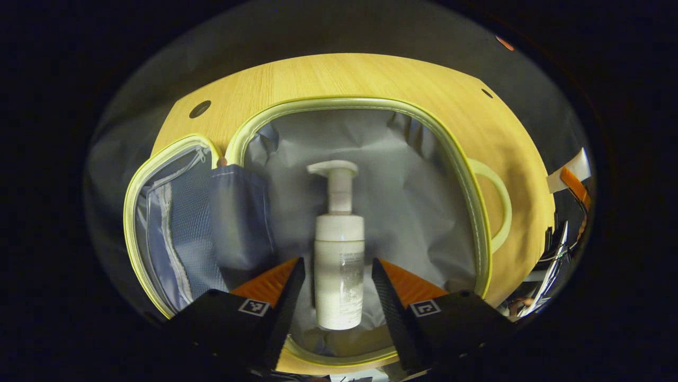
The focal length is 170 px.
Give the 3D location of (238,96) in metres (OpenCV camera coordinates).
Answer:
(-0.201, -0.222, 0.244)

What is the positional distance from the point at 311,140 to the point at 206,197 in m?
0.14

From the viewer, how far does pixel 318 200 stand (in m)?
0.18

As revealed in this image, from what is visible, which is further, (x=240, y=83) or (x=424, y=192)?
(x=240, y=83)

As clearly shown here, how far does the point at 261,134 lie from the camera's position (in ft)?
0.52

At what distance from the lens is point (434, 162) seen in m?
0.17

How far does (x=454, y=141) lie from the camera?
137 mm

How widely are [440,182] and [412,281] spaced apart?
124 mm

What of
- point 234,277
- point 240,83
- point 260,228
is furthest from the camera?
point 240,83

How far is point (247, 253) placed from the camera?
0.11m

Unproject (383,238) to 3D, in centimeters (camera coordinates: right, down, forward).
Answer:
(5.1, 5.7, 18.0)

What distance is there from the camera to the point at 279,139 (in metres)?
0.18

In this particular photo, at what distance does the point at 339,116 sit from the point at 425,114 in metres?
0.10

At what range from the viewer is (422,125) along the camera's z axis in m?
0.16

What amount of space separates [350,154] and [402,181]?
0.07 m

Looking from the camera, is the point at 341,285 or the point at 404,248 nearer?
the point at 341,285

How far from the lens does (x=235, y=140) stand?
0.14 metres

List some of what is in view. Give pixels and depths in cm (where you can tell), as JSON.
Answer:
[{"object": "open suitcase", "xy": [365, 103], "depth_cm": 15.8}, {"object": "pump bottle", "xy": [339, 265], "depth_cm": 12.8}, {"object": "loop handle", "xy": [498, 205]}]
